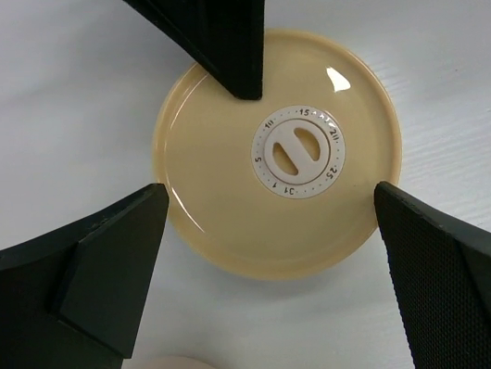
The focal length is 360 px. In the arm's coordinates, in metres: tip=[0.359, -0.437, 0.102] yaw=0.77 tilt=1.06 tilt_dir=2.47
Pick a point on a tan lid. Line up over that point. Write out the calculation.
Tan lid: pixel (270, 179)
Spot straight below the gripper: (275, 195)
Gap right in the image: about -0.002 m
Gap up in the image: about 0.007 m
Image right, in the arm's axes = (cos(yaw), sin(yaw)) = (cos(0.77), sin(0.77)) = (0.718, 0.696)
Image up, in the arm's axes = (-sin(yaw), cos(yaw)) = (-0.696, 0.718)
Move = gap right * image right + gap up * image up = -0.002 * (0.718, 0.696) + 0.007 * (-0.696, 0.718) = (-0.006, 0.004) m
New position = tip + move = (0.359, -0.437) + (-0.006, 0.004) = (0.353, -0.433) m
Length of the move = sqrt((-0.006)^2 + 0.004^2) = 0.007 m
Lined up already (within 0.02 m)? 0.007 < 0.02, so yes
